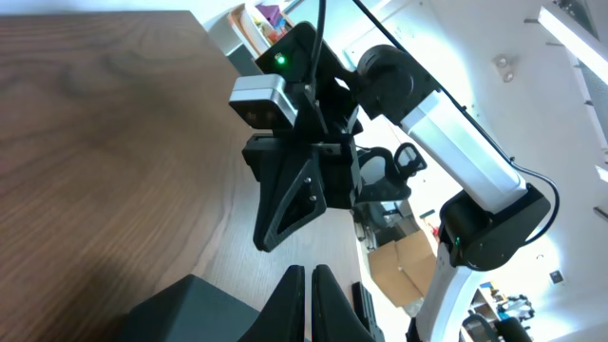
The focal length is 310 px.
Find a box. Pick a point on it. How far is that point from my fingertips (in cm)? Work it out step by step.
Where the fingertips would meet: pixel (303, 280), depth ≈ 9.5 cm
Box: pixel (402, 261), depth ≈ 345.7 cm
Ahead = object depth - fingertip depth = 345.7 - 9.5 = 336.2 cm
Right of the fingertips ≈ 107.9 cm
Down from the fingertips ≈ 97.9 cm
Straight-line distance = sqrt(ahead^2 + right^2 + down^2) = sqrt(336.2^2 + 107.9^2 + 97.9^2) = 366.4 cm
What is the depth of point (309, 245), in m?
0.67
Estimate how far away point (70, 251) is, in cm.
26.1
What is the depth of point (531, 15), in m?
3.28
